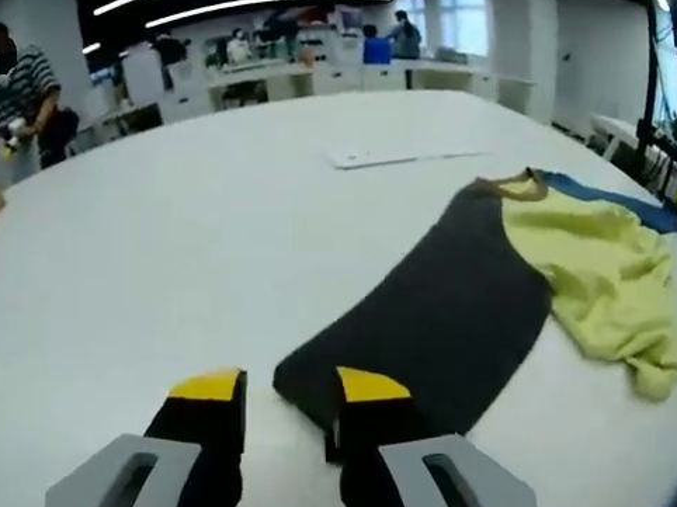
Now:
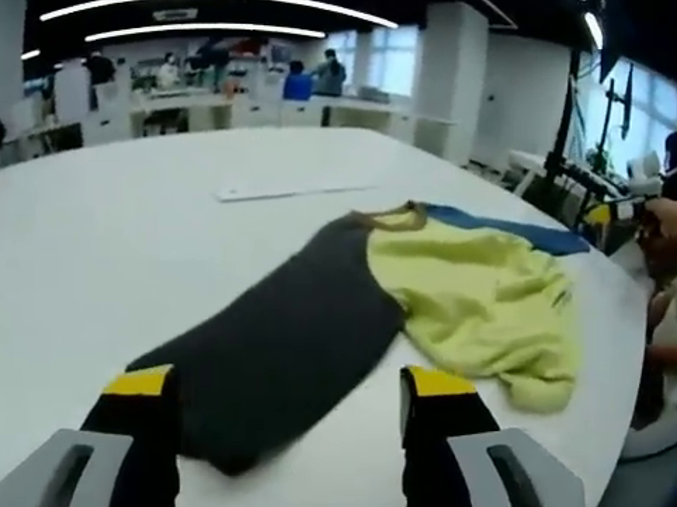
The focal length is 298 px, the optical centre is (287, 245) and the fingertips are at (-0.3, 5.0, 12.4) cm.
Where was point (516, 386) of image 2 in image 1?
[640, 372]
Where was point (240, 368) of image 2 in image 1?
[408, 354]
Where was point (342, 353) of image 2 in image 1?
[502, 333]
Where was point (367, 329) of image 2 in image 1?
[521, 306]
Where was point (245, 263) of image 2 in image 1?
[385, 234]
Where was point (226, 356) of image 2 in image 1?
[392, 341]
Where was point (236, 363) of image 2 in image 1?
[403, 348]
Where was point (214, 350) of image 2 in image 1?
[375, 333]
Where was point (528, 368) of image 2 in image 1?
[645, 354]
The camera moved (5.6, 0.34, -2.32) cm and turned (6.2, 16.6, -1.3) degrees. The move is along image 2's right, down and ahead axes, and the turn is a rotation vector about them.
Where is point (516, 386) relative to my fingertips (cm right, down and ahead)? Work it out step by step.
Match in image 1: (640, 372)
Lens distortion: too large to triangulate
Depth by eye ~ 16.9 cm
Right of the camera ~ 18.6 cm
Down from the camera ~ 11.4 cm
From the fingertips = (right, down, depth) - fingertips = (18.6, 11.4, 16.9) - (-0.3, 5.0, 12.4) = (18.9, 6.4, 4.5) cm
Between the fingers? no
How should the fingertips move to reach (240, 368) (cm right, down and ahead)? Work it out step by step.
Match in image 1: (408, 354)
Lens distortion: too large to triangulate
Depth by eye ~ 19.5 cm
Right of the camera ~ -3.3 cm
Down from the camera ~ 8.6 cm
From the fingertips = (right, down, depth) - fingertips = (-3.3, 8.6, 19.5) - (-0.3, 5.0, 12.4) = (-3.0, 3.6, 7.1) cm
Between the fingers? no
